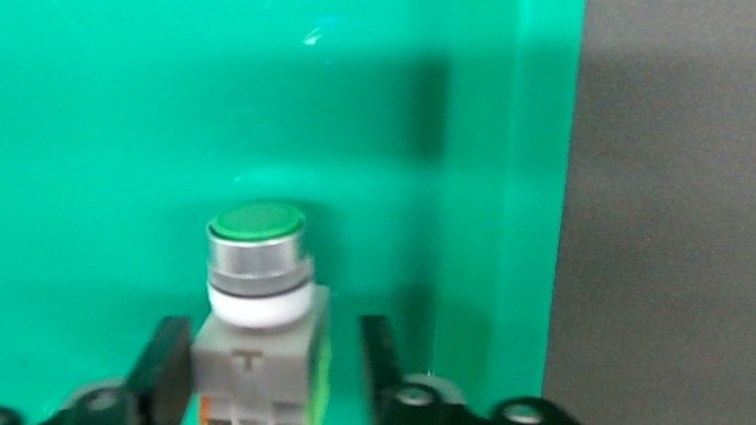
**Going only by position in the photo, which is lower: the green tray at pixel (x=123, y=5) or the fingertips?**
the fingertips

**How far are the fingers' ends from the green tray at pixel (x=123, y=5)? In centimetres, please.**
10.9 cm

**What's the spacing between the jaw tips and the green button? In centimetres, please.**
4.2 cm

